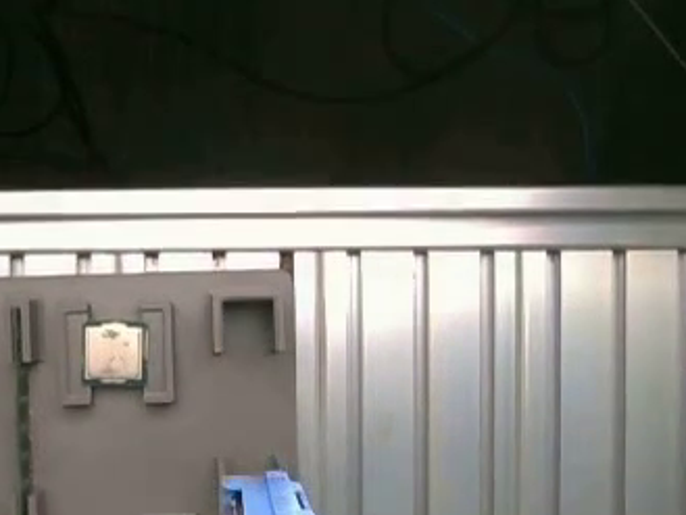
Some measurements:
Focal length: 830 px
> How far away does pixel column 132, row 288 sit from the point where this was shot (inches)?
Roughly 18.3 inches
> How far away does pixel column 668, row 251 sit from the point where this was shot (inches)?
Roughly 20.6 inches
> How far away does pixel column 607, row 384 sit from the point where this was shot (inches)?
Roughly 20.1 inches
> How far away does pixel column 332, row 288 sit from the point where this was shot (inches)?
Roughly 19.3 inches
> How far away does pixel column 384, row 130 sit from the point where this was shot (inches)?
Roughly 53.2 inches
